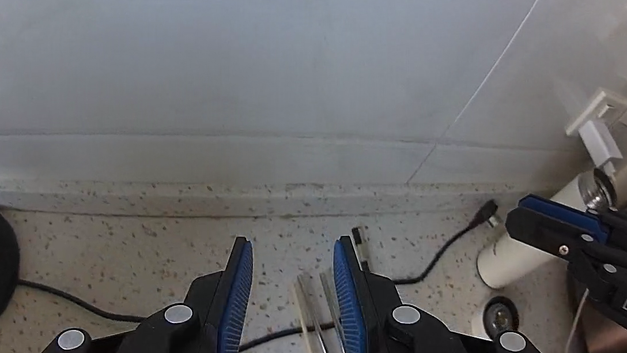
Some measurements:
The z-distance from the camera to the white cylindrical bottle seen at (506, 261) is 37.4 centimetres.
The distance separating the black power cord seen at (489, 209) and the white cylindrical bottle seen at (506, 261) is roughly 9.9 centimetres.
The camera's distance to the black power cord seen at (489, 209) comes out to 45.4 centimetres.
